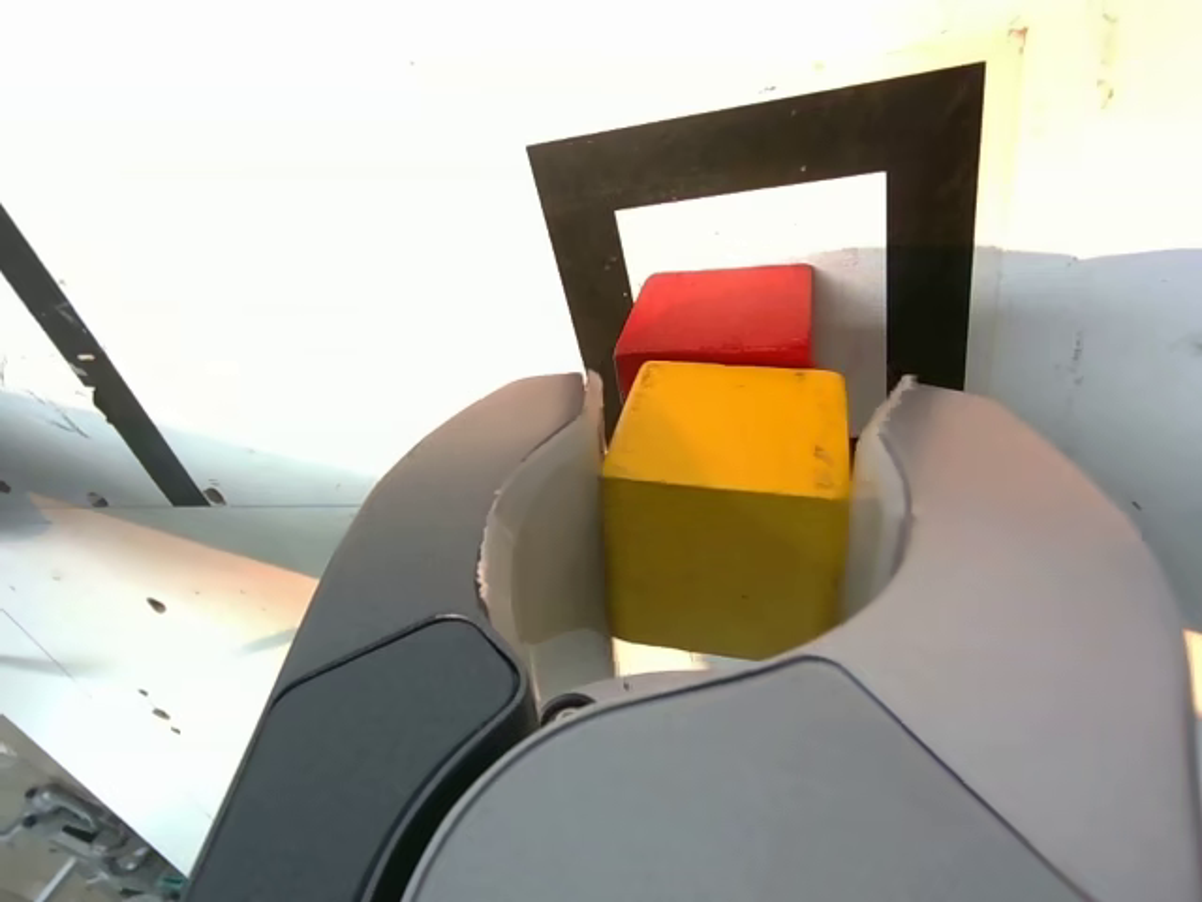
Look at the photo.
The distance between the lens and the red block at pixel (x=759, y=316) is 15.5 cm.
